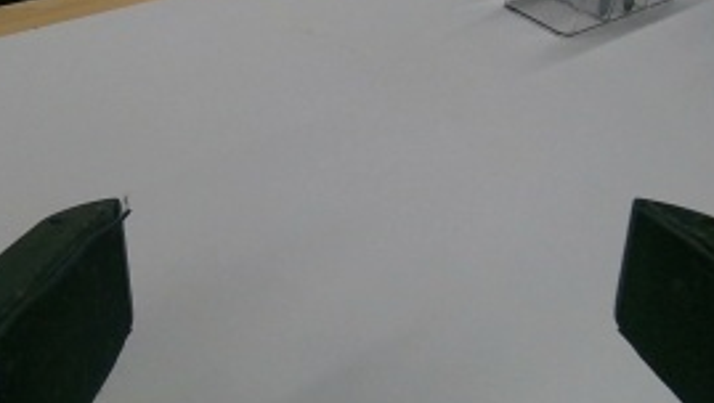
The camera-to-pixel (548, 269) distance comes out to 24.2 cm.
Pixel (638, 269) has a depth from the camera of 9.7 cm.
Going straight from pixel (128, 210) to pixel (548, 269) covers 18.1 cm.
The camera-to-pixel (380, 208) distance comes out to 26.2 cm.
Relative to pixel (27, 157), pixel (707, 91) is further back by 8.0 cm.
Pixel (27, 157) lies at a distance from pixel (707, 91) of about 37.7 cm.
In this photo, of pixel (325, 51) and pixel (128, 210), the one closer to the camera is pixel (128, 210).
